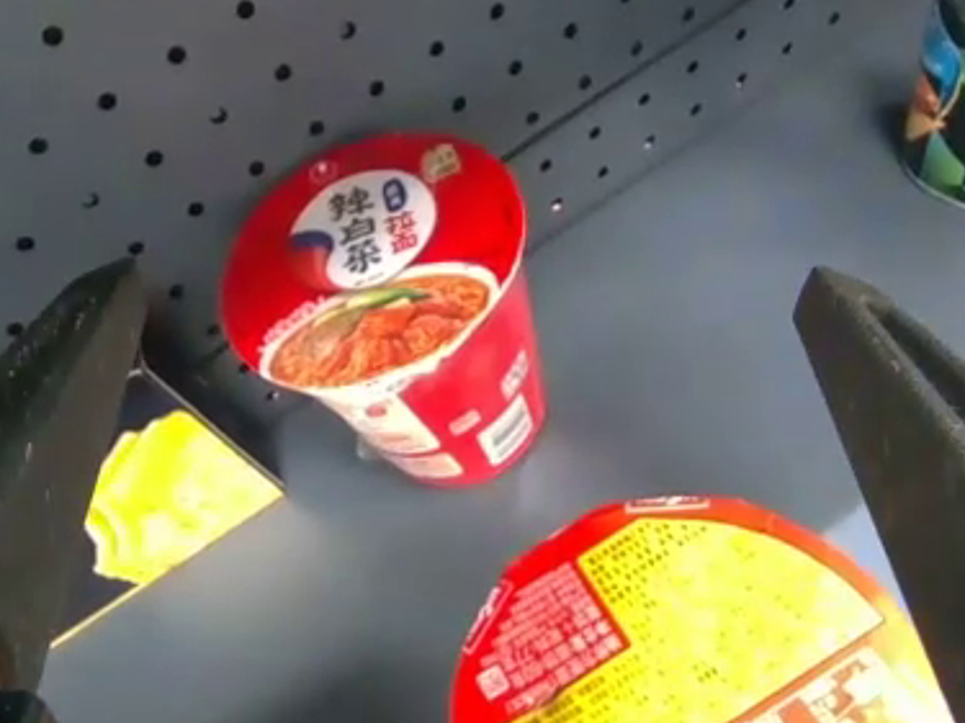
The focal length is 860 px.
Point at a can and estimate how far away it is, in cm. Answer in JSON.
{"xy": [379, 320], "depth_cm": 24.6}
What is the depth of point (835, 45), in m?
0.39
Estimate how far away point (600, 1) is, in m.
0.31
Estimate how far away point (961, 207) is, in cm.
32.5
